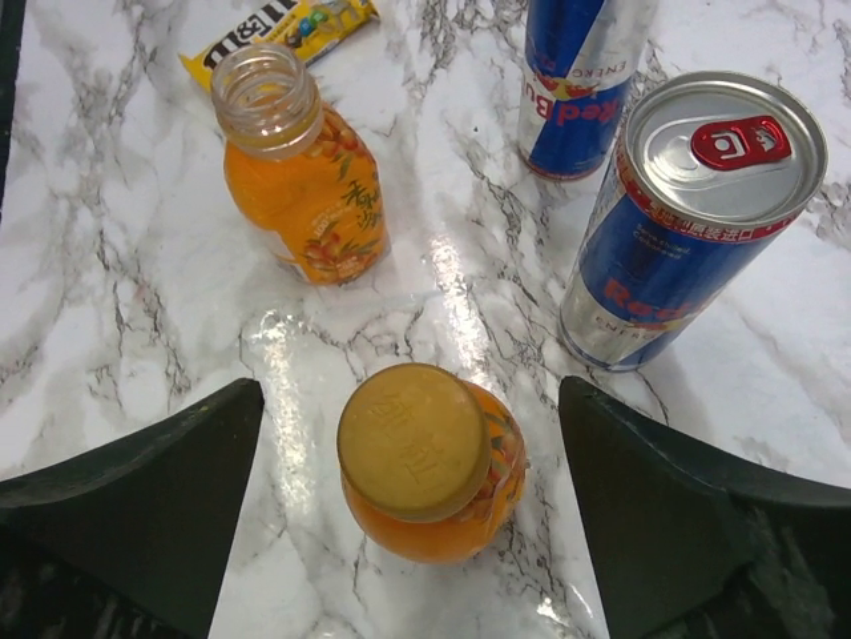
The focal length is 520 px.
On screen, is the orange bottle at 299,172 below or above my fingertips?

In the 2D image, the orange bottle at 299,172 is above the fingertips.

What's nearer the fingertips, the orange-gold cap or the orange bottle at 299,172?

My pick is the orange-gold cap.

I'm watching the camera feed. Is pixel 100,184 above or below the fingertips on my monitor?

In the image, pixel 100,184 is above the fingertips.

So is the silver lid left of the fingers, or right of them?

From what I can see, right.

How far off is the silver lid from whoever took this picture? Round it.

Depth: 14 cm.

